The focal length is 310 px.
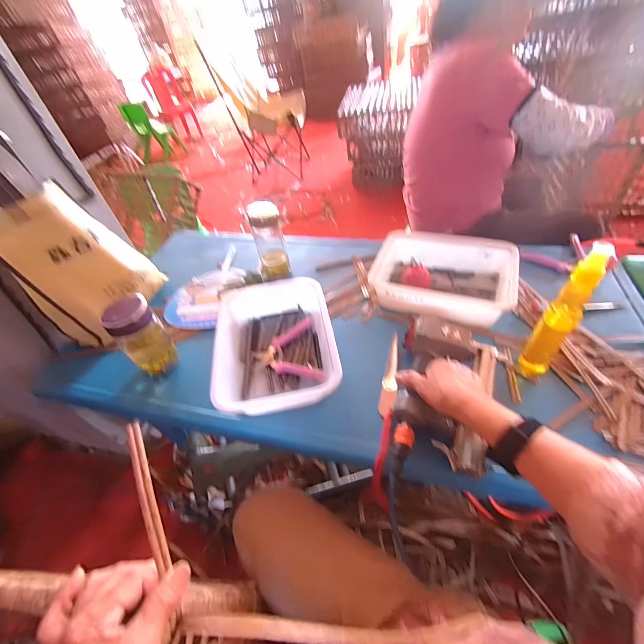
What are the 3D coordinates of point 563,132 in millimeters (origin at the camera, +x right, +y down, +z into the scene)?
(531, -416, 680)

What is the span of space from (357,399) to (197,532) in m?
0.598

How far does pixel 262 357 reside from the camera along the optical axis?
0.588 metres

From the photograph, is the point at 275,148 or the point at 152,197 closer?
the point at 152,197

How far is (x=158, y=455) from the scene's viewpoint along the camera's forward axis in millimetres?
879

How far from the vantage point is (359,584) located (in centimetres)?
42.5

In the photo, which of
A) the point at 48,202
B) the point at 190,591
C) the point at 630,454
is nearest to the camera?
the point at 190,591

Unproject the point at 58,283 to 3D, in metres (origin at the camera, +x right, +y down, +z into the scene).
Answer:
(-0.472, -0.070, 0.555)

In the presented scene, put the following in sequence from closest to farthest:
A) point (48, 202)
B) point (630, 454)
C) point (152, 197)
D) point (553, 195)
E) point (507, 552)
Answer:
point (630, 454) < point (48, 202) < point (507, 552) < point (553, 195) < point (152, 197)

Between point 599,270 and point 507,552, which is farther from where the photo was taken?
point 507,552

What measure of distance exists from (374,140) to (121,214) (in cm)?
142.9

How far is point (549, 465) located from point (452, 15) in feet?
3.154

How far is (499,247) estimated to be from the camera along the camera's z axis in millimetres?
645

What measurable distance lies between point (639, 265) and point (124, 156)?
183.8 cm

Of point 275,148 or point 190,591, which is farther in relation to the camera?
point 275,148

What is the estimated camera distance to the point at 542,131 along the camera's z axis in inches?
27.05

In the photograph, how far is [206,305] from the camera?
0.715m

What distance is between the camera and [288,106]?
83.52 inches

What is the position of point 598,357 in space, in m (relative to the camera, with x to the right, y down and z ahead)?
(0.465, 0.060, 0.521)

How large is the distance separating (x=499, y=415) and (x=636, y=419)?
27.2cm

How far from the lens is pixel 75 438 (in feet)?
3.142

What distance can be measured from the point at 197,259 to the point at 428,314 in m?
0.620

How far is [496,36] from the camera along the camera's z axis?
645mm
